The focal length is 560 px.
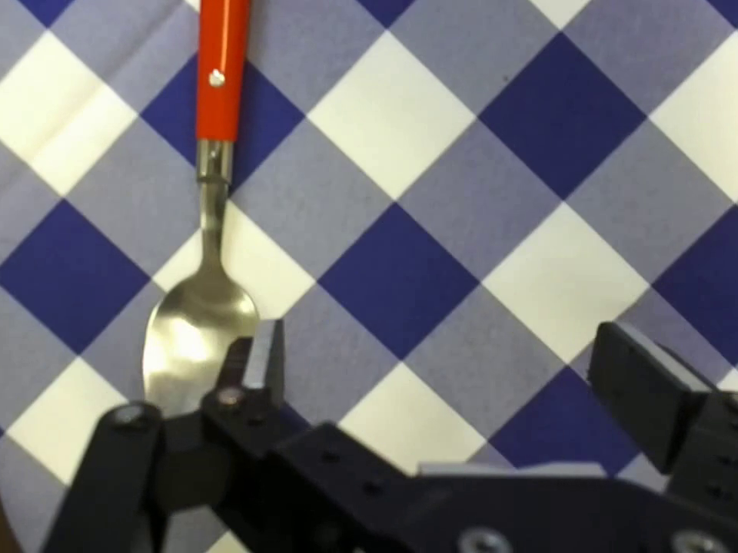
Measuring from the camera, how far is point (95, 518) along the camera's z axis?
78mm

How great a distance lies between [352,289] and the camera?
207 millimetres

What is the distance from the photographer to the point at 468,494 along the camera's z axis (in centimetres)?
8.4

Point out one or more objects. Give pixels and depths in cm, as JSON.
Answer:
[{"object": "spoon", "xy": [194, 322], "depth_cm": 20.5}]

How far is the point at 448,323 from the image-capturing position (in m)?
0.21

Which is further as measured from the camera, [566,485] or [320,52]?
[320,52]

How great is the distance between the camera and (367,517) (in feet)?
0.26

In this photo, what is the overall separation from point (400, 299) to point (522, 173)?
0.204 feet

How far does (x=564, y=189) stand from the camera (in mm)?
206

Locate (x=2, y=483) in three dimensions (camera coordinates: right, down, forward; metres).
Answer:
(-0.142, 0.081, 0.210)

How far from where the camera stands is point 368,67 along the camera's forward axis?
7.83 inches

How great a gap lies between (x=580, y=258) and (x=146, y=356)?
16.3 centimetres

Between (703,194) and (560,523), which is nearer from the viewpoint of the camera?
(560,523)

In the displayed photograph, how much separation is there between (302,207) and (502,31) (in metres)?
0.09

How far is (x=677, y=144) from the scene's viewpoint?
0.677 feet

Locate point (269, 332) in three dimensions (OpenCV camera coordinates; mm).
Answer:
(-26, 14, 143)

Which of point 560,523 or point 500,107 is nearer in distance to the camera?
point 560,523

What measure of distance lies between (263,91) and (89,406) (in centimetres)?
13.5
